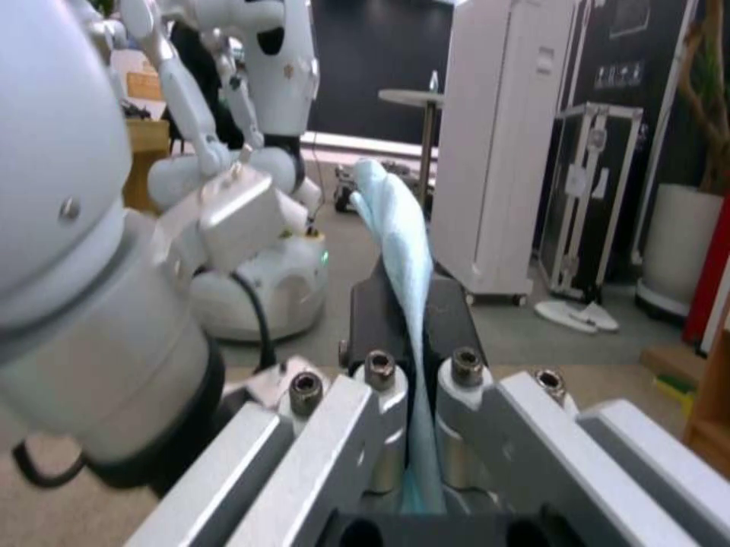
In terms of depth, which comes first from the camera: the spot at (x=68, y=339) or the spot at (x=557, y=36)? Return JSON.
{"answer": "spot at (x=68, y=339)"}
In terms of depth, which comes first from the camera: the spot at (x=108, y=387) or the spot at (x=527, y=202)? Return JSON.
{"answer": "spot at (x=108, y=387)"}
In terms of depth, which comes first from the camera: the spot at (x=381, y=112) or the spot at (x=162, y=181)? Return JSON.
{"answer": "spot at (x=162, y=181)"}
I want to know how far the spot at (x=255, y=125) is from the camera. Answer in feet. Return JSON.
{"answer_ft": 4.4}
If you measured straight from the spot at (x=162, y=181) to the spot at (x=68, y=339) with a ruler, what would you get (feet)? Return JSON.
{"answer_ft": 4.3}
How far is it from the spot at (x=381, y=112) over to the spot at (x=255, y=125) (feet)? Return JSON.
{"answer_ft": 11.2}
